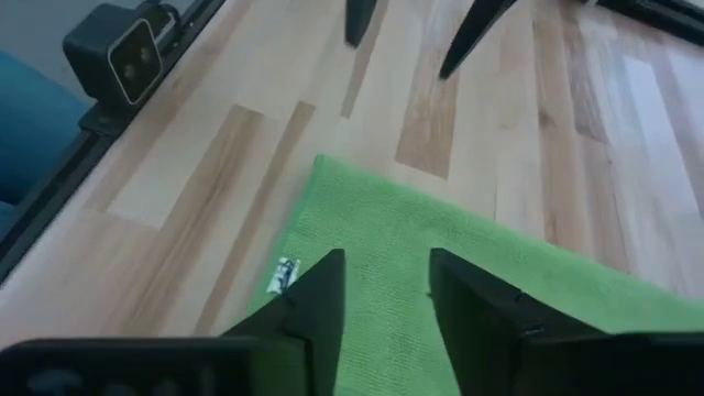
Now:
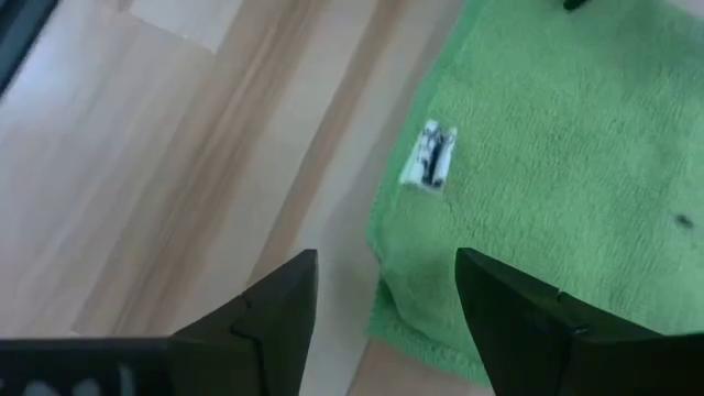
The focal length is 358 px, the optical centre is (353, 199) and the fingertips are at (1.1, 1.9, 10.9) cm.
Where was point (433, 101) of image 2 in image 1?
[286, 246]
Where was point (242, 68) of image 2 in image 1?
[169, 249]
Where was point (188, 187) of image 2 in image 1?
[137, 312]
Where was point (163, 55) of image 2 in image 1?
[126, 234]
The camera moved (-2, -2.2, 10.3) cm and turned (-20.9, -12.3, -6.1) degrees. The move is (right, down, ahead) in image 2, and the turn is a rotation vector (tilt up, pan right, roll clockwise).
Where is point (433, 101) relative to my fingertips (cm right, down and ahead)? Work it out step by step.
Match in image 1: (286, 246)
Lens distortion: small
Corrected for the turn = (286, 246) rotated by (20.9, 12.3, 6.1) degrees = (366, 110)
Parallax in x = 366 - 433 = -67 px
Pixels from centre = 366 - 353 = 13 px
Depth = (focal length * move right - pixels from centre * move ahead) / parallax = (358 * (-2) - 13 * 10.3) / (-67) = (-716 - 133.9) / (-67) = -849.9 / (-67) = 12.7 cm
Right of the camera = (x - centre x) * depth / focal length = (433 - 353) * 12.7 / 358 = 2.8 cm
Down from the camera = (y - centre y) * depth / focal length = (101 - 199) * 12.7 / 358 = -3.5 cm
From the fingertips = (right, down, depth) - fingertips = (2.8, -3.5, 12.7) - (1.1, 1.9, 10.9) = (1.7, -5.4, 1.8) cm
Between the fingers? no
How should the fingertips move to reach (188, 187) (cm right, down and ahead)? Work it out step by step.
Match in image 1: (137, 312)
Lens distortion: small
Corrected for the turn = (137, 312) rotated by (20.9, 12.3, 6.1) degrees = (234, 157)
Parallax in x = 234 - 188 = 46 px
Pixels from centre = 234 - 353 = -119 px
Depth = (focal length * move right - pixels from centre * move ahead) / parallax = (358 * (-2) - (-119) * 10.3) / 46 = (-716 - (-1225.7)) / 46 = 509.7 / 46 = 11.1 cm
Right of the camera = (x - centre x) * depth / focal length = (188 - 353) * 11.1 / 358 = -5.1 cm
Down from the camera = (y - centre y) * depth / focal length = (187 - 199) * 11.1 / 358 = -0.4 cm
From the fingertips = (right, down, depth) - fingertips = (-5.1, -0.4, 11.1) - (1.1, 1.9, 10.9) = (-6.2, -2.3, 0.2) cm
Between the fingers? no
